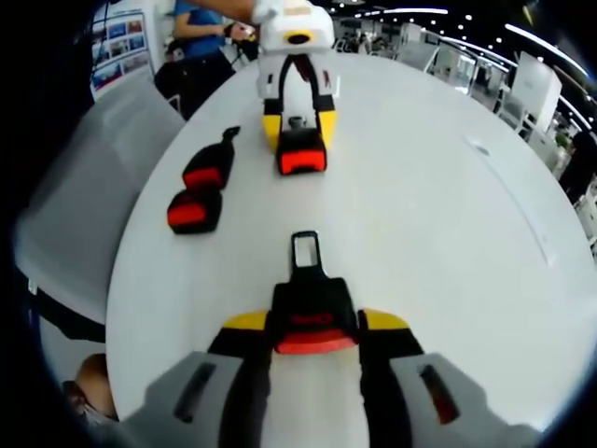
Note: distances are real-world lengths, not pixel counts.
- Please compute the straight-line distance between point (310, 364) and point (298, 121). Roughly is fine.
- 12 in.
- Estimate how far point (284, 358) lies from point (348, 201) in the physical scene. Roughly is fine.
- 6 in.
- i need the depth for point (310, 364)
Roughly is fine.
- 4 in.
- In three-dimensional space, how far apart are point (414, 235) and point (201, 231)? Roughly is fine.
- 8 in.
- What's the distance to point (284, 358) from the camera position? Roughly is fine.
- 4 in.
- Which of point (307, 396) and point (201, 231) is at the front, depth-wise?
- Point (307, 396).
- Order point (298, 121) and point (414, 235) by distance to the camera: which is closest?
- Point (414, 235).
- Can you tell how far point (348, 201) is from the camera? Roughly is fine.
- 7 in.
